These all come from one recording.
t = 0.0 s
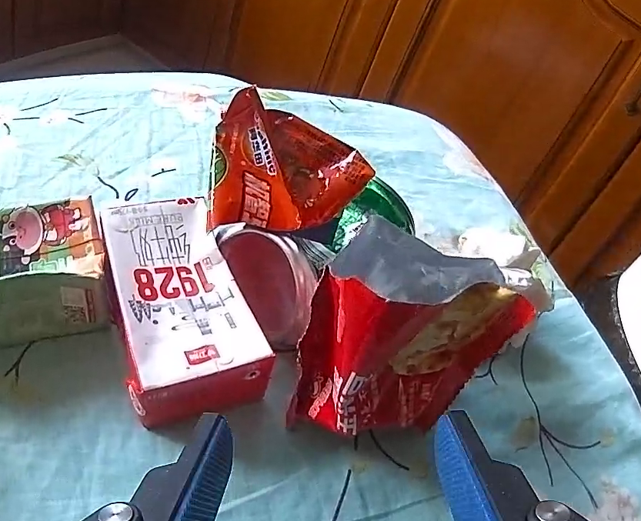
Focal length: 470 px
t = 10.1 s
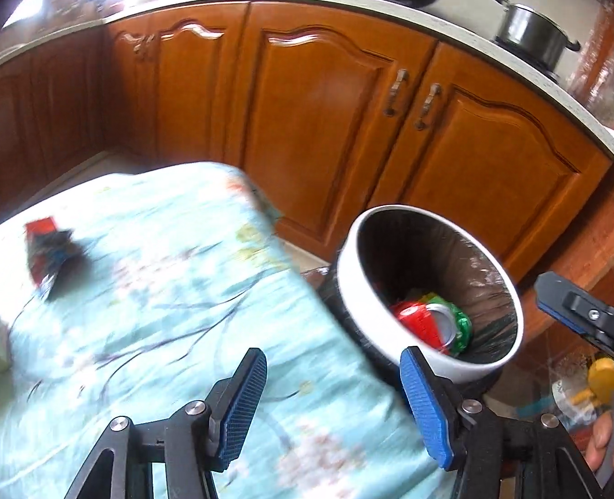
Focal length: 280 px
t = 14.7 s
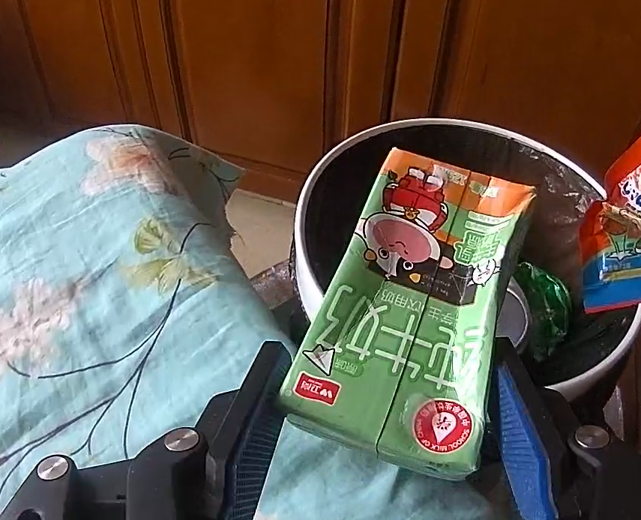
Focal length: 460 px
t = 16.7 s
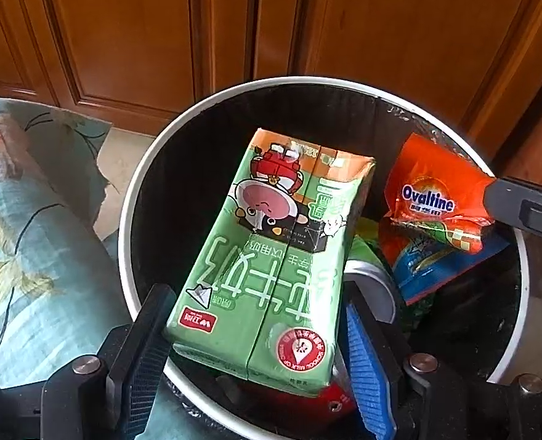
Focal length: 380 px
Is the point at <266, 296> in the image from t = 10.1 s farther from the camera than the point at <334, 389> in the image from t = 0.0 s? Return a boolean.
true

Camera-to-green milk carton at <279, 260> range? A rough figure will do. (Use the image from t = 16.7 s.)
12 cm

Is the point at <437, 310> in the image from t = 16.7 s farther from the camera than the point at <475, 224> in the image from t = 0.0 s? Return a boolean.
false

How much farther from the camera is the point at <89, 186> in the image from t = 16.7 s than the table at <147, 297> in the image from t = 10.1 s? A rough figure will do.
14 cm

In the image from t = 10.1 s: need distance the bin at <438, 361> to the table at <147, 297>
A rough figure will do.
22 cm

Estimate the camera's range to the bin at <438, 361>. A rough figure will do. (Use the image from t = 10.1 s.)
18 cm

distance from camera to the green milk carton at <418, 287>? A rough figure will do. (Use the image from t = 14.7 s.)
12 cm

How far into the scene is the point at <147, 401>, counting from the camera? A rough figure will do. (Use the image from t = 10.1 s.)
14 cm

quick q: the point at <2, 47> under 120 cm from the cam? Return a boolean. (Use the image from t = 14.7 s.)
true

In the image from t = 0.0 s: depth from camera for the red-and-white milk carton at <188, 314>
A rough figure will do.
17 cm

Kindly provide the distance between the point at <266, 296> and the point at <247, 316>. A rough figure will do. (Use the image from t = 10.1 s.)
2 cm

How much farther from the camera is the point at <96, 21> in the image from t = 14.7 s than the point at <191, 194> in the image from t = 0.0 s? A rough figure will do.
39 cm

